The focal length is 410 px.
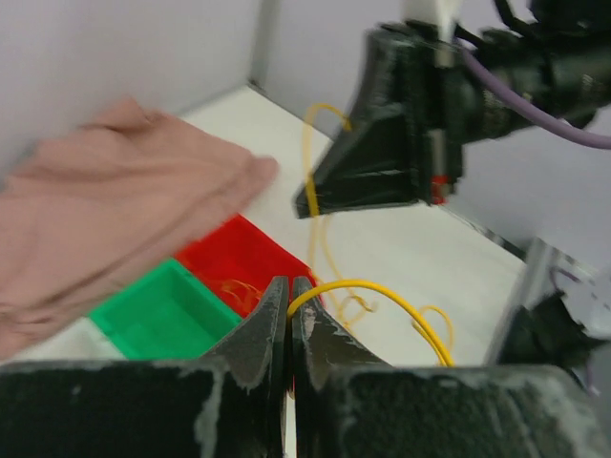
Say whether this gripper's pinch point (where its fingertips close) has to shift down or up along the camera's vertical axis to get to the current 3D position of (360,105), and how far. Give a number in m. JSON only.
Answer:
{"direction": "up", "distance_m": 0.094}

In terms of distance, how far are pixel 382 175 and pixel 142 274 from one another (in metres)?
0.409

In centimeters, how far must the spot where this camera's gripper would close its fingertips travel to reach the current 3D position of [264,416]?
10.2

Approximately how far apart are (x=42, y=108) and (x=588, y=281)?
0.788 m

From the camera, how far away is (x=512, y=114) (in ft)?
0.774

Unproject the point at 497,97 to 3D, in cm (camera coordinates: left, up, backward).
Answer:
(-10.3, 7.0, -22.3)

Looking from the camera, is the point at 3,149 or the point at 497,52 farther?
the point at 3,149

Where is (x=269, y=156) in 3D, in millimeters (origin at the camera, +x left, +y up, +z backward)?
(71, 144, -813)

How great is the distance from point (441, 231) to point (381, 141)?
0.584 meters

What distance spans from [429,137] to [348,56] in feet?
2.306

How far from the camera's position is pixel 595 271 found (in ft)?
2.669

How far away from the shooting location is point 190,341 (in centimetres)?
53.1

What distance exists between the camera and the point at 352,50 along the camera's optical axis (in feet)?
2.785

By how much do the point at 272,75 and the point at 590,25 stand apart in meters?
0.857

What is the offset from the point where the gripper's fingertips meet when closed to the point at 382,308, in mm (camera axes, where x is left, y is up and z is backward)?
(-124, -104, -490)

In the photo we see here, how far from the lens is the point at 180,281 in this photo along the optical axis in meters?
0.513

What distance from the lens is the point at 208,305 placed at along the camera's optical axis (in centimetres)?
50.3

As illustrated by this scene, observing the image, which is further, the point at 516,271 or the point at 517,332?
the point at 516,271

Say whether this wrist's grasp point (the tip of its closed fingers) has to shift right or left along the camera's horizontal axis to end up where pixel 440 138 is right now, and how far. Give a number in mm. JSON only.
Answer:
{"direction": "right", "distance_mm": 80}

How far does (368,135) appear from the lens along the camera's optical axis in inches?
9.54

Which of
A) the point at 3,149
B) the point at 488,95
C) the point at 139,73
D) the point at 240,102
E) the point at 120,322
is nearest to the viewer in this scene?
the point at 488,95

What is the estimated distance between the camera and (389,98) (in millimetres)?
231

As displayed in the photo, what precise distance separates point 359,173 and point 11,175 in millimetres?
582

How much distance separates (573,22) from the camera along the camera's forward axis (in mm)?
213

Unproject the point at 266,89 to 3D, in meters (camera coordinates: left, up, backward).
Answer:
(0.097, 0.348, -1.025)

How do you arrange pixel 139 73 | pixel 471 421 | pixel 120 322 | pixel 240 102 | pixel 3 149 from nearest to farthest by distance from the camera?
pixel 471 421 → pixel 120 322 → pixel 3 149 → pixel 139 73 → pixel 240 102

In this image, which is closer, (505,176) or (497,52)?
(497,52)
